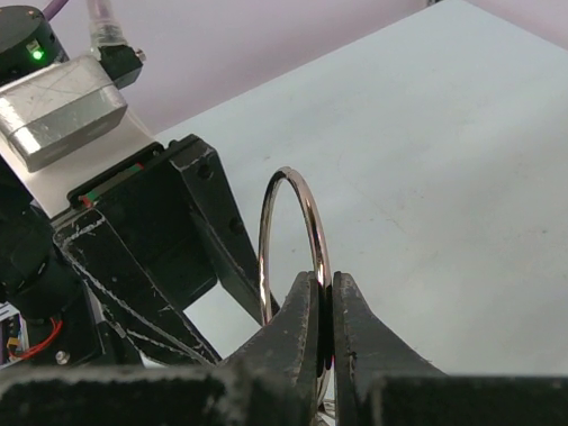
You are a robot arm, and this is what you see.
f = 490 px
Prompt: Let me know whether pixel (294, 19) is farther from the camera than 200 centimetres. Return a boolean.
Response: false

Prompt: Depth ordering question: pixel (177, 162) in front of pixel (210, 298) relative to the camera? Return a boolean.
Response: true

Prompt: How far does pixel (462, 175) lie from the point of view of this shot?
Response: 56.8 centimetres

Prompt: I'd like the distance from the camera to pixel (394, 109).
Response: 68.1 centimetres

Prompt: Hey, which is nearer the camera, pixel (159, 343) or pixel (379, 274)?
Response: pixel (159, 343)

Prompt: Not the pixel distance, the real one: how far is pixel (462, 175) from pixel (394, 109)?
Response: 16.3 centimetres

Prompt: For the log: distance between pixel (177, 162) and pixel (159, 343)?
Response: 8.9 centimetres

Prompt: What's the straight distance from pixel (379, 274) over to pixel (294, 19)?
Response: 52.1 centimetres

